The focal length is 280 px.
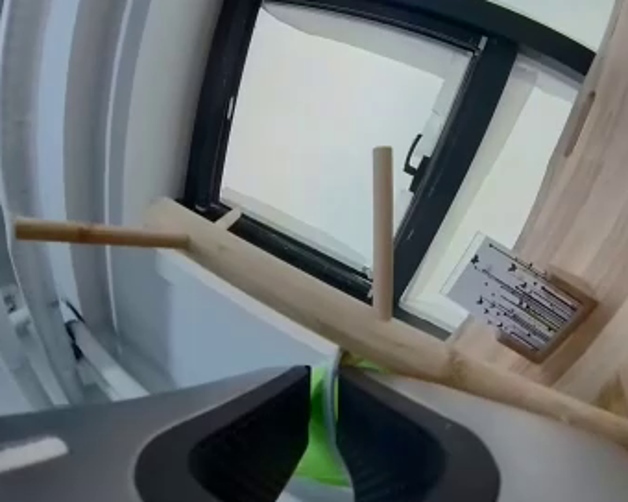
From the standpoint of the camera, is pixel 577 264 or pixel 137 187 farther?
pixel 137 187

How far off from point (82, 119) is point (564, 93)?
1.50 m

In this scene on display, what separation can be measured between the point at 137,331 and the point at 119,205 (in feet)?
2.03

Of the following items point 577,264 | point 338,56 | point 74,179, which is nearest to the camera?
point 577,264

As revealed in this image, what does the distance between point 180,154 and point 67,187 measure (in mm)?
444

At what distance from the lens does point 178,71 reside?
2.533 ft

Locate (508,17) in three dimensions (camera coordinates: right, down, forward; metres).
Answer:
(0.473, -0.563, 0.454)

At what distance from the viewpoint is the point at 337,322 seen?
0.12 m

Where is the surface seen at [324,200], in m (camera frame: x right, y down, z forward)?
(0.035, -0.177, 0.957)

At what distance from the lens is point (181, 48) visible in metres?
0.73

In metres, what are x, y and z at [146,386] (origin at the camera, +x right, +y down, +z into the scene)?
(-0.824, 0.679, 1.207)

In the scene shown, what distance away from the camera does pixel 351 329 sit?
0.12 meters

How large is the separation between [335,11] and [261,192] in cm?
67.7

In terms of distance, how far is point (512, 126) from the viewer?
613 millimetres

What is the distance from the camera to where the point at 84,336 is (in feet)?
3.49

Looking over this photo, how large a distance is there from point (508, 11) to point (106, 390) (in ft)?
6.52

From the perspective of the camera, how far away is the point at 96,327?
4.010ft

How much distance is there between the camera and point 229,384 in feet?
0.28

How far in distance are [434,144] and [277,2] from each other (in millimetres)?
690

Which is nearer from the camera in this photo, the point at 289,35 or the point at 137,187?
the point at 289,35

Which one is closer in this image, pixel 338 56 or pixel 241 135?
pixel 338 56

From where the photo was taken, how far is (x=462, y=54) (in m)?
0.61

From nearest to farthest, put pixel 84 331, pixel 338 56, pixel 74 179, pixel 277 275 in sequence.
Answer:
pixel 277 275
pixel 338 56
pixel 74 179
pixel 84 331
